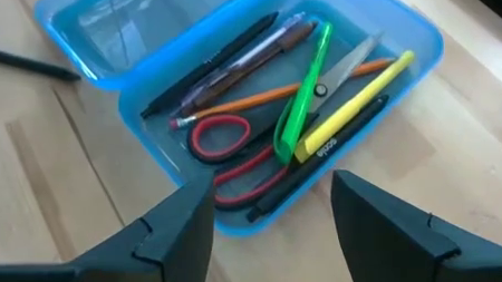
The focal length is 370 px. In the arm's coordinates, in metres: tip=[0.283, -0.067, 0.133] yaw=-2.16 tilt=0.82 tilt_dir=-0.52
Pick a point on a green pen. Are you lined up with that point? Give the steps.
Green pen: at (303, 97)
Spot straight below the gripper: (278, 256)
Gap right in the picture ≈ 0.022 m
Gap up in the picture ≈ 0.106 m
Picture right, in the arm's axes = (cos(yaw), sin(yaw)) = (cos(-2.16), sin(-2.16)) = (-0.556, -0.831)
Picture up, in the arm's axes = (-sin(yaw), cos(yaw)) = (0.831, -0.556)
Move = gap right · picture right + gap up · picture up = 0.022 · (-0.556, -0.831) + 0.106 · (0.831, -0.556) = (0.076, -0.077) m
Target = tip + move = (0.283, -0.067) + (0.076, -0.077) = (0.359, -0.144) m
Length of the move = √(0.076² + (-0.077)²) = 0.108 m
Lined up (within 0.02 m)? 0.108 ≥ 0.02, so no
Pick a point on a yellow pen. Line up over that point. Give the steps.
Yellow pen: at (354, 105)
Spot straight below the gripper: (278, 256)
Gap right in the picture ≈ 0.057 m
Gap up in the picture ≈ 0.100 m
Picture right, in the arm's axes = (cos(yaw), sin(yaw)) = (cos(-2.16), sin(-2.16)) = (-0.556, -0.831)
Picture up, in the arm's axes = (-sin(yaw), cos(yaw)) = (0.831, -0.556)
Move = gap right · picture right + gap up · picture up = 0.057 · (-0.556, -0.831) + 0.100 · (0.831, -0.556) = (0.051, -0.103) m
Target = tip + move = (0.283, -0.067) + (0.051, -0.103) = (0.334, -0.170) m
Length of the move = √(0.051² + (-0.103)²) = 0.115 m
Already lined up (within 0.02 m)? 0.115 ≥ 0.02, so no
